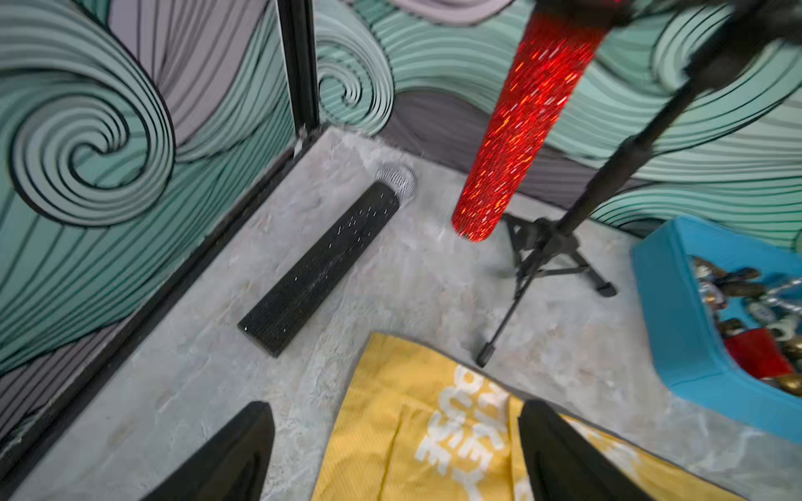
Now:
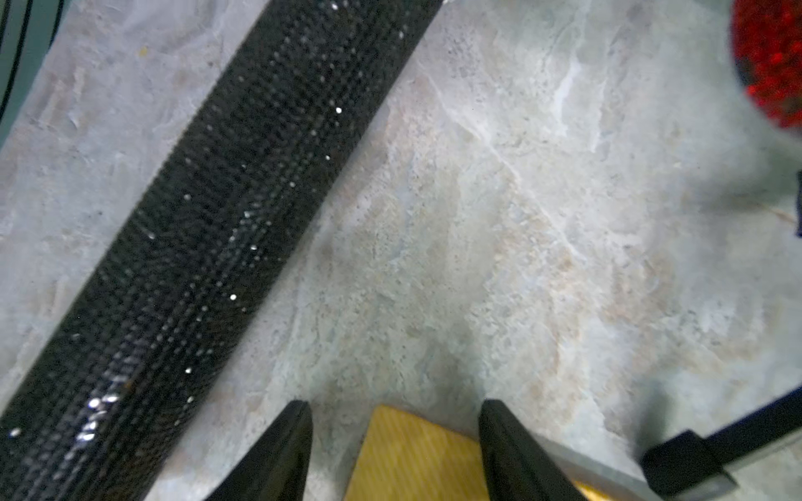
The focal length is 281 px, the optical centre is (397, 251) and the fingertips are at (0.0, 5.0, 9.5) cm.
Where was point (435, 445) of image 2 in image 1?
[394, 342]
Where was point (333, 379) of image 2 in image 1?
[355, 321]
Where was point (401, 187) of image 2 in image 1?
[384, 259]
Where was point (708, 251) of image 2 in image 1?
[494, 290]
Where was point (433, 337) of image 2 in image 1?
[394, 310]
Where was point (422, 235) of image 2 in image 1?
[391, 275]
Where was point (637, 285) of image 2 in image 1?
[469, 299]
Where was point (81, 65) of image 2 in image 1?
[271, 213]
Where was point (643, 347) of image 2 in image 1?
[473, 319]
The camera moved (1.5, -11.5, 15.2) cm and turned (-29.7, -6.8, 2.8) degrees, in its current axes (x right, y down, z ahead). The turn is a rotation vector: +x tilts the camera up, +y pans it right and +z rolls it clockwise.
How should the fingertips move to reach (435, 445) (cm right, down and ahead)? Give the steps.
In image 1: (394, 342)
Lens distortion: small
With the camera's turn undone = (394, 342) rotated by (29.7, 6.8, -2.8) degrees = (429, 192)
Disparity in y = 192 − 445 = -253 px
Pixels from centre = 192 − 251 = -59 px
Depth = (focal length × move down − pixels from centre × move ahead) / disparity = (281 × (-11.5) − (-59) × 15.2) / (-253) = (-3231.5 − (-896.8)) / (-253) = -2334.7 / (-253) = 9.2 cm
Right of the camera ≈ 1.3 cm
Down from the camera ≈ 5.9 cm
From the fingertips = (right, down, depth) − fingertips = (1.3, 5.9, 9.2) − (0.0, 5.0, 9.5) = (1.3, 0.9, -0.3) cm
Between the fingers? yes
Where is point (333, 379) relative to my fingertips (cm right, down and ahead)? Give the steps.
In image 1: (355, 321)
Lens distortion: small
With the camera's turn undone = (355, 321) rotated by (29.7, 6.8, -2.8) degrees = (389, 173)
Disparity in y = 173 − 379 = -206 px
Pixels from centre = 173 − 251 = -78 px
Depth = (focal length × move down − pixels from centre × move ahead) / disparity = (281 × (-11.5) − (-78) × 15.2) / (-206) = (-3231.5 − (-1185.6)) / (-206) = -2045.9 / (-206) = 9.9 cm
Right of the camera ≈ -2.2 cm
Down from the camera ≈ 4.2 cm
From the fingertips = (right, down, depth) − fingertips = (-2.2, 4.2, 9.9) − (0.0, 5.0, 9.5) = (-2.2, -0.8, 0.4) cm
Between the fingers? maybe
